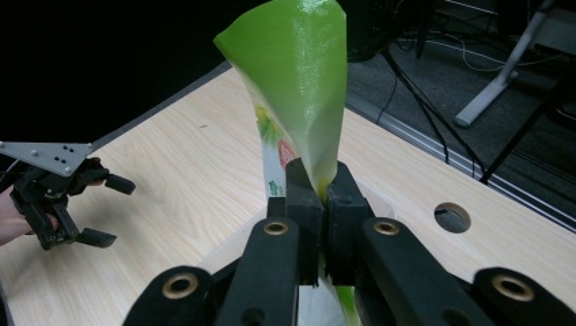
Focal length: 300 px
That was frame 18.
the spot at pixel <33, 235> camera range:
458 millimeters
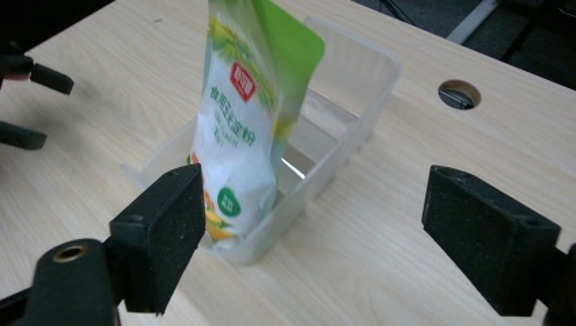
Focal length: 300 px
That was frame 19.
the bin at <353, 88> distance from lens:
332 millimeters
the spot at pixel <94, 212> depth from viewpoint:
313 millimeters
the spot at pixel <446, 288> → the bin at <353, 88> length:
217 millimeters
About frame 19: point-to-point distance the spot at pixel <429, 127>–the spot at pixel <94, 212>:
382 millimeters
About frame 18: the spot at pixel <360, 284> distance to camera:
77 millimeters
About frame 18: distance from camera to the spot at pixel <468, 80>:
1493 millimeters
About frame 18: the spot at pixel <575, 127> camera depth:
830 millimeters
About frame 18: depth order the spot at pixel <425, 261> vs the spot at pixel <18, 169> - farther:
the spot at pixel <18, 169>
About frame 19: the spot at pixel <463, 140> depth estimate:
325 millimeters
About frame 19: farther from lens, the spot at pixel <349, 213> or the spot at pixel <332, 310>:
the spot at pixel <349, 213>
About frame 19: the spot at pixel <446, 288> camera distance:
255 millimeters
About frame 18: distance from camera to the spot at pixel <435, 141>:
1291 millimeters
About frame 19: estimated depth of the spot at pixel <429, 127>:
337 millimeters
